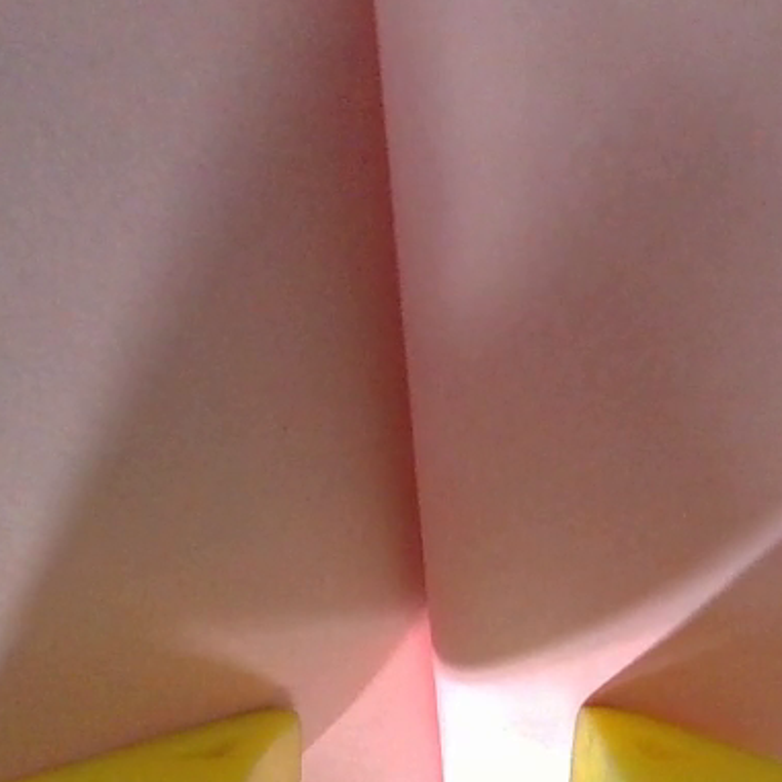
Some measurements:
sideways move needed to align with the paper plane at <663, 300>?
With respect to the gripper tips, the lateral displacement of the paper plane at <663, 300> is 2.5 cm right.
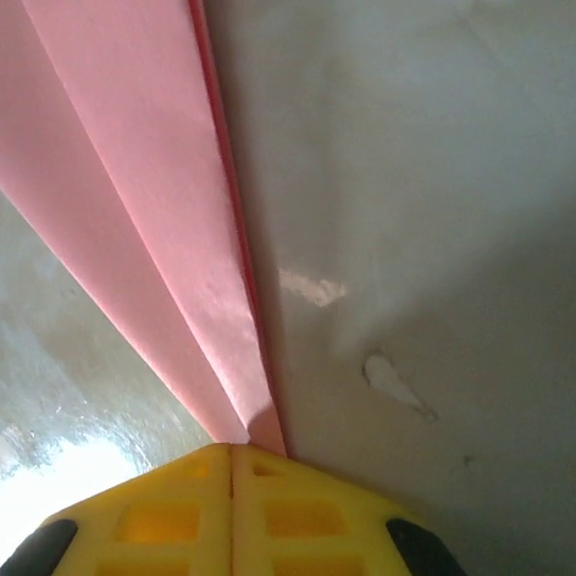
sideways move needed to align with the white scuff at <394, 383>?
With respect to the gripper tips, the lateral displacement of the white scuff at <394, 383> is 2.3 cm right.
